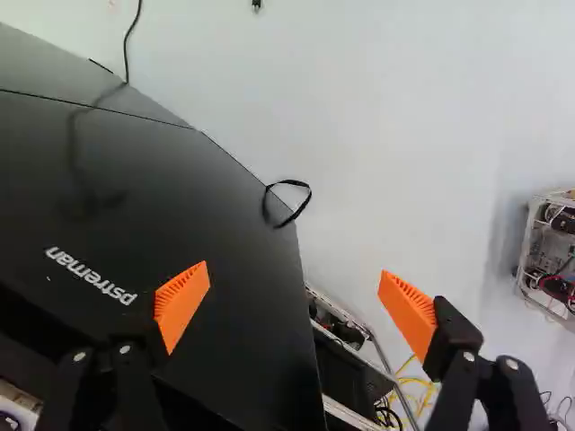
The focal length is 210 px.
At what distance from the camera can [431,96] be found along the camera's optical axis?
0.827 m

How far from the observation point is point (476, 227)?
3.390 ft

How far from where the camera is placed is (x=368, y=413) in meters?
0.615

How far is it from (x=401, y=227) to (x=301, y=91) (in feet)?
2.389

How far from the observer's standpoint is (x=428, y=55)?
0.778 metres

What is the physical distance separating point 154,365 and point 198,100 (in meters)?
0.900

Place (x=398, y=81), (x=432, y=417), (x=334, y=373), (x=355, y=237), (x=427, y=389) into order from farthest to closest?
(x=427, y=389) → (x=355, y=237) → (x=398, y=81) → (x=334, y=373) → (x=432, y=417)

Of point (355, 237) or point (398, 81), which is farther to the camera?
point (355, 237)

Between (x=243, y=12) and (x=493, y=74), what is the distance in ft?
3.161

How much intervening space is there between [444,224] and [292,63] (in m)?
0.953

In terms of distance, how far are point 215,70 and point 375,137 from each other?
649 millimetres

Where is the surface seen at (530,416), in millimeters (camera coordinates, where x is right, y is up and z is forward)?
(89, -72, 76)

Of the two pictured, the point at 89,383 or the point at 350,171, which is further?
the point at 350,171

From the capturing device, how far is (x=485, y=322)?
1.246 meters

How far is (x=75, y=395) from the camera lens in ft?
0.265

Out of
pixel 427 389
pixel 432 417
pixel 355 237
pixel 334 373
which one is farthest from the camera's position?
pixel 427 389

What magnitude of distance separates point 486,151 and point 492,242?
1.534ft

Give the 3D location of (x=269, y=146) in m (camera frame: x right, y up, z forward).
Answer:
(-0.107, 0.313, 0.853)

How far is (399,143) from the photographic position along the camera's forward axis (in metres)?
0.880

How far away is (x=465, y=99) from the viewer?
2.743 feet

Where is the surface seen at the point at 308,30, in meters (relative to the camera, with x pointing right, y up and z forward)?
(0.043, 0.674, 0.731)

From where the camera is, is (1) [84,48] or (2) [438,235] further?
(2) [438,235]

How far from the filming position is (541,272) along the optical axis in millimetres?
957
